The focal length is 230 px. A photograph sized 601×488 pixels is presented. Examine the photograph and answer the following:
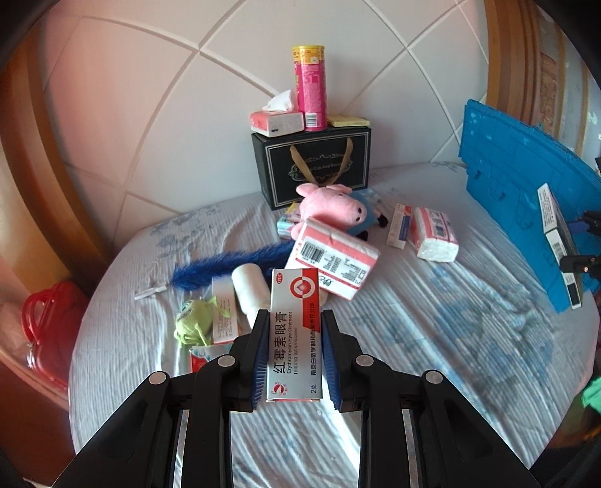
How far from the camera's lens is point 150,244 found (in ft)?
1.754

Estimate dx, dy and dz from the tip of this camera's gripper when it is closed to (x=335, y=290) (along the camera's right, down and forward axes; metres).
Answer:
(0.058, 0.016, 0.210)

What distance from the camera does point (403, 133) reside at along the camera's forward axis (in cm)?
65.3

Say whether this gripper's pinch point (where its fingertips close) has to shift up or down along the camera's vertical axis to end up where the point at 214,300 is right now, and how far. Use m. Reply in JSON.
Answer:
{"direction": "down", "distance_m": 0.033}

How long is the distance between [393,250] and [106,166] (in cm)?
75.5

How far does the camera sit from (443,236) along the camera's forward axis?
14.86 inches

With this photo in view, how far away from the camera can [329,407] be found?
0.254 meters

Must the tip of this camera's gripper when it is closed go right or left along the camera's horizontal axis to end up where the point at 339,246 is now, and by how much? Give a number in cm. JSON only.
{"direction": "right", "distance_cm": 6.0}

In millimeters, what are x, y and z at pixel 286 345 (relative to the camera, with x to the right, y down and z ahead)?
(-5, 40, 99)

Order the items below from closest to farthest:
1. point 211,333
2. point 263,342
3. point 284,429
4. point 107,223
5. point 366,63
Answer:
point 263,342 < point 284,429 < point 211,333 < point 366,63 < point 107,223

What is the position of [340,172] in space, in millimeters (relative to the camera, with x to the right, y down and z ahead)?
(106, -205, 535)

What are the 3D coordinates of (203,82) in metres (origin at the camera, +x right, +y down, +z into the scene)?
(-0.223, -0.418, 0.406)

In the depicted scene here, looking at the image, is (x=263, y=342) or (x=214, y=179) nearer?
(x=263, y=342)

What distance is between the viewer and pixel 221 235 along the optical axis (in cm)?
52.3

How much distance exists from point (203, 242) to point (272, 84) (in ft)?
1.414

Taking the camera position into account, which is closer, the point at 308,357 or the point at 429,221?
the point at 308,357

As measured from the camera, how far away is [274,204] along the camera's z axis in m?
0.562

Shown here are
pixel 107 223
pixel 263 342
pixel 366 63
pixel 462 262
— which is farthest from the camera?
pixel 107 223

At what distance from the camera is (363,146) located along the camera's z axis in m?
0.524

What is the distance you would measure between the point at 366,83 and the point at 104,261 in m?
0.919

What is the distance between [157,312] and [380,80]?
824 millimetres

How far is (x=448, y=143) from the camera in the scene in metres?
0.722

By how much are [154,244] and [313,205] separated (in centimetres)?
43.9

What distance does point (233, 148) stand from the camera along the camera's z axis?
553 millimetres

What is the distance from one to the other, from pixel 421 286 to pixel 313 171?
0.355 m

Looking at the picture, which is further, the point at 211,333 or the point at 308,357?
the point at 211,333

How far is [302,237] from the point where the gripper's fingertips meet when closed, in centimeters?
20.3
